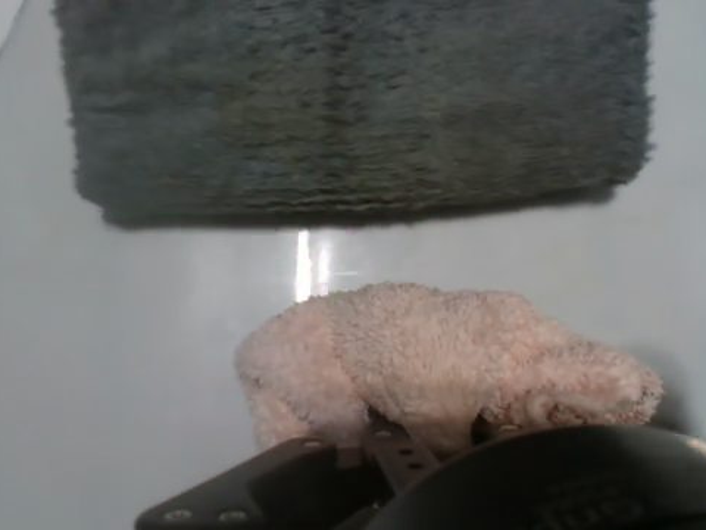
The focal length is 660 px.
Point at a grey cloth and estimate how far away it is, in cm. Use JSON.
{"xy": [271, 109], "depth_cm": 21.2}
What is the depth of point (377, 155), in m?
0.217
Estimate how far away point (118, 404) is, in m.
0.243
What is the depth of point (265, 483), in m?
0.113
